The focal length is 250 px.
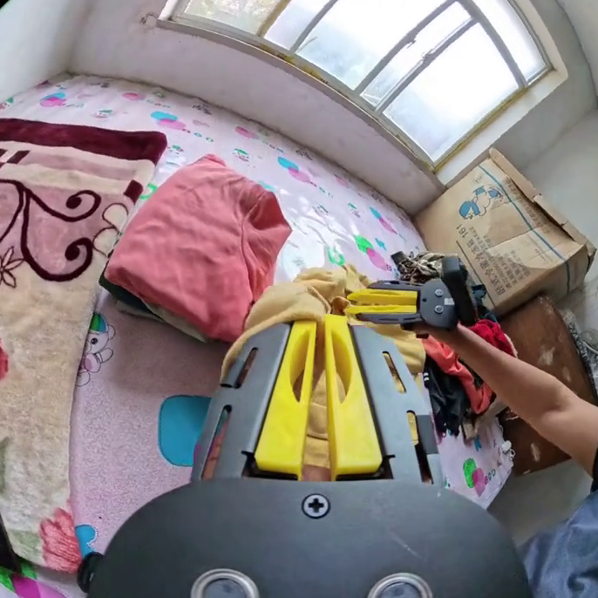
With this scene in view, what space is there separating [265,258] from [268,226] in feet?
0.259

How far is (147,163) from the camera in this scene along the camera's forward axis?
58.0 cm

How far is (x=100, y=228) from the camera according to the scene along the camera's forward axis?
16.30 inches

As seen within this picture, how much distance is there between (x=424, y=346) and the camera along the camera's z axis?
2.757 feet

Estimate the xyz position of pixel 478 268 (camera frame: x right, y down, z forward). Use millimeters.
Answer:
(1179, -228, 1354)

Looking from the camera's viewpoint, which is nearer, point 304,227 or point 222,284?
point 222,284

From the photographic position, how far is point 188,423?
14.51 inches

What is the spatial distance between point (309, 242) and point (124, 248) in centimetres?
65.0

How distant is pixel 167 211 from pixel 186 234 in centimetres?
5.9

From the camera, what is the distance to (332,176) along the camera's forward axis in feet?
4.833

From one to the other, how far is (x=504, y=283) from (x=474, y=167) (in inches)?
42.75

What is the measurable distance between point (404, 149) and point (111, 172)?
185.0cm

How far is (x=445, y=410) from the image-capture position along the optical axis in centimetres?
75.1

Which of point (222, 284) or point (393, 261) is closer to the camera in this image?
point (222, 284)

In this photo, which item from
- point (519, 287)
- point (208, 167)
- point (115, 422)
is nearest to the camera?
point (115, 422)

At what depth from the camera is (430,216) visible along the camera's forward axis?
73.75 inches

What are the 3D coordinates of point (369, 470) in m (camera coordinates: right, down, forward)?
(0.020, 0.048, 0.057)

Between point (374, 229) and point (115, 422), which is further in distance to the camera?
point (374, 229)

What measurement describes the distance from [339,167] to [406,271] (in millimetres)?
1035

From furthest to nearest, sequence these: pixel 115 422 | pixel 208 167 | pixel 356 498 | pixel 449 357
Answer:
pixel 449 357
pixel 208 167
pixel 115 422
pixel 356 498

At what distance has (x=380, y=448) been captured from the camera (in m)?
0.062

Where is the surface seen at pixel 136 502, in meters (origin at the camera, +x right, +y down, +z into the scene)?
(-0.258, 0.305, 0.243)

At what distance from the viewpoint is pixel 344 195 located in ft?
4.584
